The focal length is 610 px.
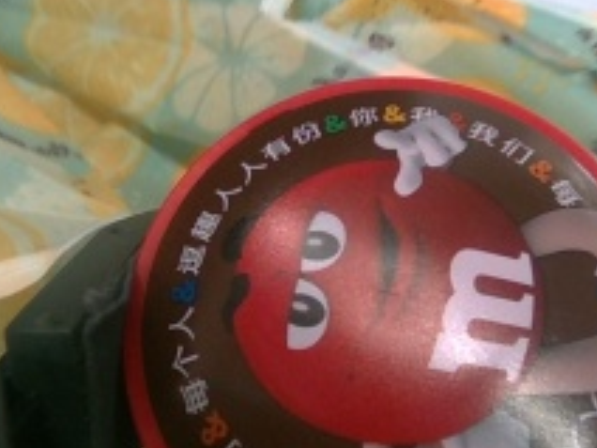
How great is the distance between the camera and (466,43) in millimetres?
138

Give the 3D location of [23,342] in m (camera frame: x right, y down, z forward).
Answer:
(-0.029, 0.013, 0.067)

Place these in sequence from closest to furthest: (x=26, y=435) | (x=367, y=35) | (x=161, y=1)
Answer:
(x=26, y=435), (x=367, y=35), (x=161, y=1)

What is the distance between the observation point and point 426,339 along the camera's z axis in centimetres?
7.2

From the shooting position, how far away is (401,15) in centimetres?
17.1

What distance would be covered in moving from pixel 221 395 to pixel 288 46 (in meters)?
0.095

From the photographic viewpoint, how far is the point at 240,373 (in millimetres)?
73

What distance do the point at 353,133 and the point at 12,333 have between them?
0.048m

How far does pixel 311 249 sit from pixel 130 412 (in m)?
0.030

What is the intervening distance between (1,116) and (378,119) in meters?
0.107

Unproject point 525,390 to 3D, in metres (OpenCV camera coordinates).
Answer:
(0.026, 0.019, 0.068)

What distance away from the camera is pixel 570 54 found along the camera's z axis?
153mm

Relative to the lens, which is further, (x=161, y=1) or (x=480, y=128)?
(x=161, y=1)

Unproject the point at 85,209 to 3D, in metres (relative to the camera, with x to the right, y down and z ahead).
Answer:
(-0.042, -0.003, 0.125)

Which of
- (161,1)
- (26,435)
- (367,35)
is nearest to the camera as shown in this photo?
(26,435)

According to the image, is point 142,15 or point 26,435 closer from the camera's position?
point 26,435

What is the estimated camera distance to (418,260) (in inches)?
2.97

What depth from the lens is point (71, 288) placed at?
7.5 cm

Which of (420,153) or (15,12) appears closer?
(420,153)

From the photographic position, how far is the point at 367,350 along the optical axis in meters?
0.072

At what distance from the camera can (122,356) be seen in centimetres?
7.6

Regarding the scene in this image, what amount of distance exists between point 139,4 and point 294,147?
106 millimetres

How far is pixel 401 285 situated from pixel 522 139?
2.6 cm
